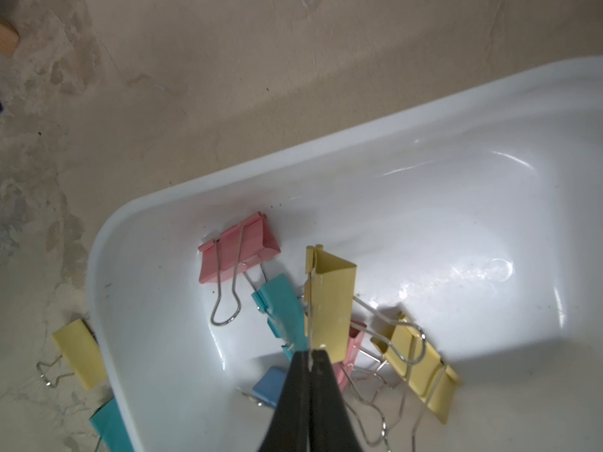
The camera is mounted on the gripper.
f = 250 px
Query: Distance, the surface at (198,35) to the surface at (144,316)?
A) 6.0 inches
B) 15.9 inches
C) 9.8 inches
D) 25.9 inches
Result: A) 6.0 inches
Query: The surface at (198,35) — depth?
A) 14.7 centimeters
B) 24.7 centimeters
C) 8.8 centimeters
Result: A) 14.7 centimeters
